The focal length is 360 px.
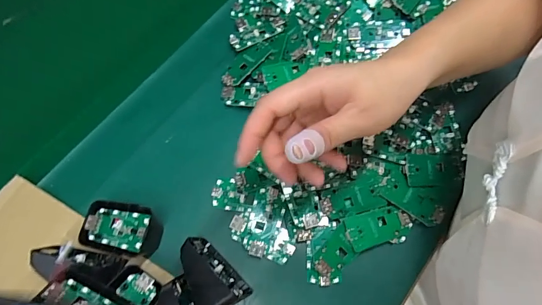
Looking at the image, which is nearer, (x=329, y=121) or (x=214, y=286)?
(x=329, y=121)

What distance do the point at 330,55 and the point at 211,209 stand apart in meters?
0.202

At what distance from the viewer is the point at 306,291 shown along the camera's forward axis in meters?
0.326

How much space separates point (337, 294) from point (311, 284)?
2.5 centimetres

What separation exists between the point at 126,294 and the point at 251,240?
11.5 centimetres

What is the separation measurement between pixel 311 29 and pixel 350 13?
48 millimetres

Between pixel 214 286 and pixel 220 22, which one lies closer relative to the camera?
pixel 214 286

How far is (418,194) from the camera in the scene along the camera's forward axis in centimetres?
34.8

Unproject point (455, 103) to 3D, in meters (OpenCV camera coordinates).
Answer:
(0.200, -0.053, 0.386)

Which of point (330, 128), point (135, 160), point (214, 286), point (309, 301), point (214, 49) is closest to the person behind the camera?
point (330, 128)

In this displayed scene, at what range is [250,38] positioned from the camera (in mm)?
404

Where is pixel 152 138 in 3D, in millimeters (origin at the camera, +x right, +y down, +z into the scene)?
(-125, -15, 373)

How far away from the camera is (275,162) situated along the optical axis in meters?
0.265

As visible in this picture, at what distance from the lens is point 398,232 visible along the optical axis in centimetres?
34.1

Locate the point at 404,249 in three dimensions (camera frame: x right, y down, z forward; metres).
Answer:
(0.127, 0.092, 0.338)

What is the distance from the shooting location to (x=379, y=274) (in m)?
0.332

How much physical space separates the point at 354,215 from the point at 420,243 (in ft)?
0.223

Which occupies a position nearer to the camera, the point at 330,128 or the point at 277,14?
the point at 330,128

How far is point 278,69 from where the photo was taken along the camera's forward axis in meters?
0.385

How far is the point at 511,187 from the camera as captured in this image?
9.39 inches

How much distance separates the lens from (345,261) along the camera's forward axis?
0.331 m

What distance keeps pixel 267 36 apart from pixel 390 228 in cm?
24.4

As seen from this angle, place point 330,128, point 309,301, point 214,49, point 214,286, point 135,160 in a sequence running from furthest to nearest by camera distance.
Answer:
point 214,49 → point 135,160 → point 309,301 → point 214,286 → point 330,128
